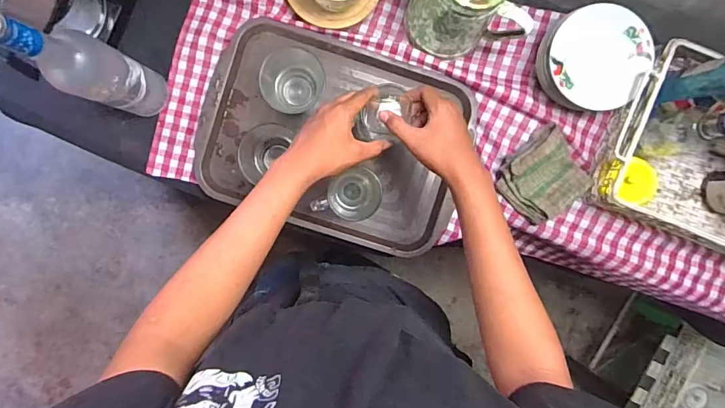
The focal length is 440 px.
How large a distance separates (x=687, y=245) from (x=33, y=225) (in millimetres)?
1734

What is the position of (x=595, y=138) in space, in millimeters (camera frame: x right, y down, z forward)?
(380, -108, 729)

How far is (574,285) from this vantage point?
156.9 cm

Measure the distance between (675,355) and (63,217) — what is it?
1.813 meters

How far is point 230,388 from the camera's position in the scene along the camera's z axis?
318 millimetres

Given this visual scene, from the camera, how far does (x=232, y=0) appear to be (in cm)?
70.1

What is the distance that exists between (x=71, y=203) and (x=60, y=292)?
30.0cm

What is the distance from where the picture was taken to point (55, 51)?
1.568 feet

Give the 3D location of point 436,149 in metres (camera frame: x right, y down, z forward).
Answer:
(0.085, -0.063, 0.510)

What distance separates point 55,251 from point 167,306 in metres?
1.275

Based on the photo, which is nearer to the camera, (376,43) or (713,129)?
(713,129)

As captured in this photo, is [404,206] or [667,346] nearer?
[404,206]

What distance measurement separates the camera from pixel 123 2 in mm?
686

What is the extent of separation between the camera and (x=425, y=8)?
639 millimetres

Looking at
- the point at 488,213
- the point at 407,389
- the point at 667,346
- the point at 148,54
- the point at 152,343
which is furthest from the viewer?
the point at 667,346

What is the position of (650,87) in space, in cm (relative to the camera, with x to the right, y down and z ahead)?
(41.9, -17.0, 65.0)

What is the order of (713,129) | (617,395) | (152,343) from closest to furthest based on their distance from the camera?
(152,343)
(713,129)
(617,395)

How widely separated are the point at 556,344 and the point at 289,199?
1.043 feet

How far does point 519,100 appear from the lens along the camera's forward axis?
0.700 meters

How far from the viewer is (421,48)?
71.2 centimetres

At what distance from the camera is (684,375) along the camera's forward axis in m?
1.097

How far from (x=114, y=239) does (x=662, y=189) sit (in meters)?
1.492

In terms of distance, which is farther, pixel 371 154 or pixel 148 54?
pixel 148 54
